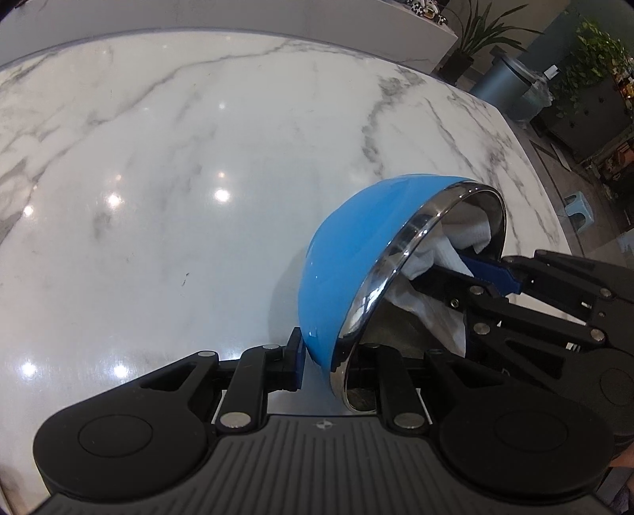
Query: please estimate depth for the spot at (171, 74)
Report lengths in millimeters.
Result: 222
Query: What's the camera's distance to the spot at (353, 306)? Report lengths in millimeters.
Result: 92
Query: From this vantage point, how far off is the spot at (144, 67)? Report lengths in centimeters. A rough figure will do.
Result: 21
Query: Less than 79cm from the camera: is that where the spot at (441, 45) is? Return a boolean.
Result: false
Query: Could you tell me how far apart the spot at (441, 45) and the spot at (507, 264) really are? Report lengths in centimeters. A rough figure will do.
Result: 158
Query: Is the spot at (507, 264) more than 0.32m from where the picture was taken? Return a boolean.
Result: false
